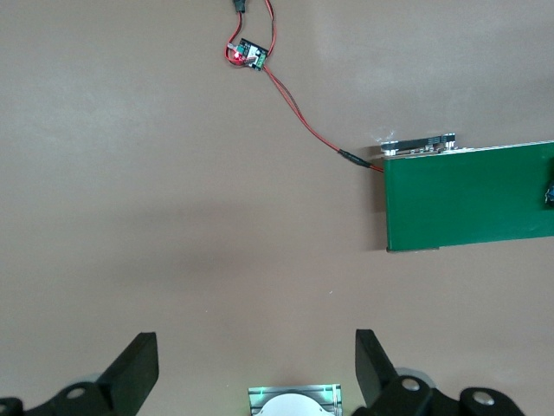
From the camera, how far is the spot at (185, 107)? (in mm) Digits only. 578
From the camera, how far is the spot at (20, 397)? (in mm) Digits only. 742
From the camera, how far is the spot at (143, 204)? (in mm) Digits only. 624
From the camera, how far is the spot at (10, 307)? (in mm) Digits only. 690
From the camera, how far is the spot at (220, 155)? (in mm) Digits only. 595
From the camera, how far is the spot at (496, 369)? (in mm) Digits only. 664
